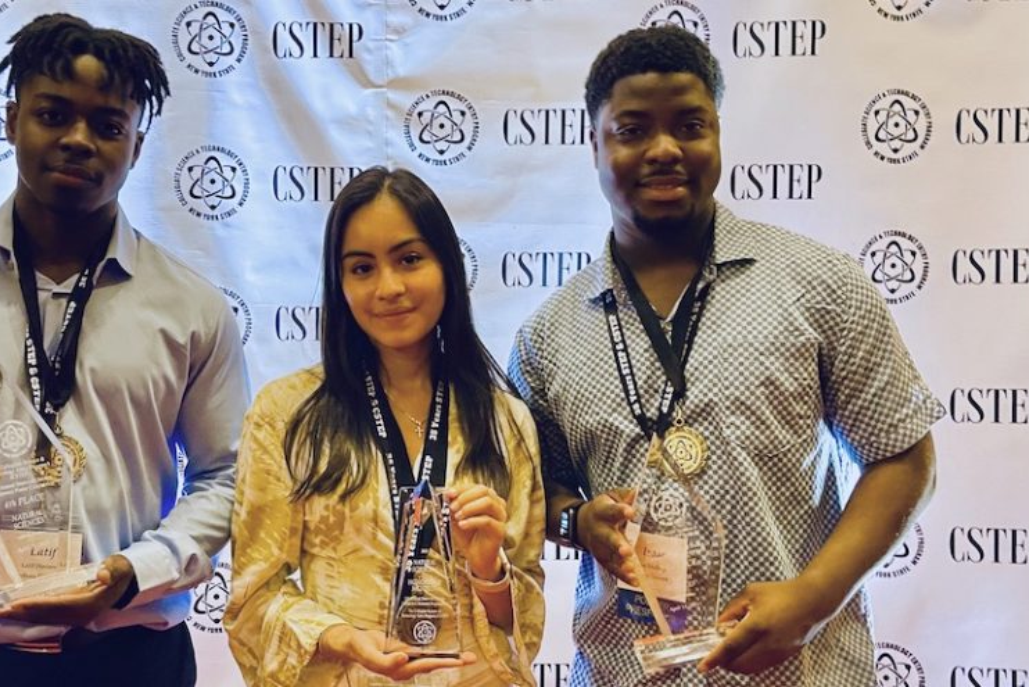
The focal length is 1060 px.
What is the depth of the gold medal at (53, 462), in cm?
181.6
